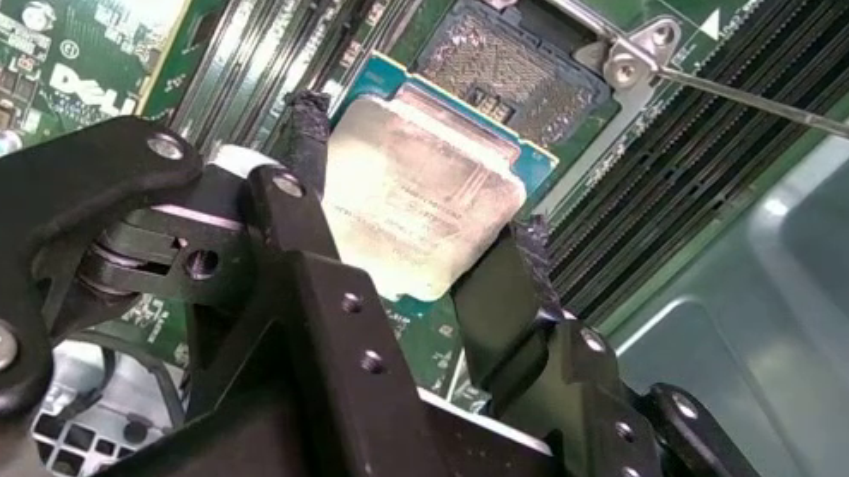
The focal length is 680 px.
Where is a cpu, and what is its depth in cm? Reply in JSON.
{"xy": [431, 193], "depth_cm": 14.2}
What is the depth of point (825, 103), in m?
0.188
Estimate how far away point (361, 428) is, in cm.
6.8
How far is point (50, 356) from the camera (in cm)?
6.5
